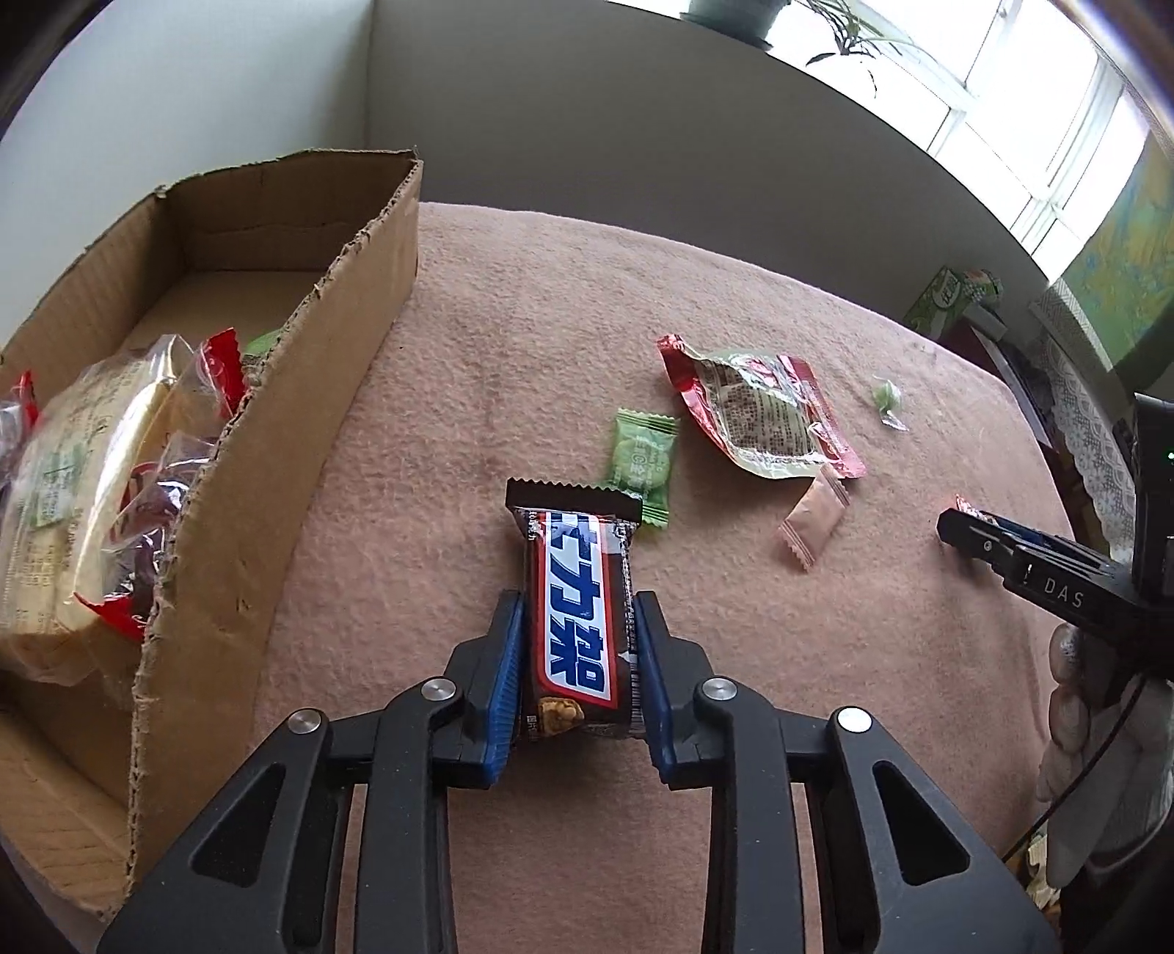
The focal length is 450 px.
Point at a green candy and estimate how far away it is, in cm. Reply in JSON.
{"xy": [643, 463], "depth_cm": 15.8}
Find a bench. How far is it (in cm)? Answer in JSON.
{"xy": [514, 331], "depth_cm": 18.3}
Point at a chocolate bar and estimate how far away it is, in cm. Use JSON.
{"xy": [577, 617], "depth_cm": 10.5}
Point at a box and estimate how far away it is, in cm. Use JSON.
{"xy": [287, 412], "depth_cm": 8.9}
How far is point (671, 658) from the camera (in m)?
0.09
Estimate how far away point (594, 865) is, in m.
0.09
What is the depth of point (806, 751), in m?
0.06
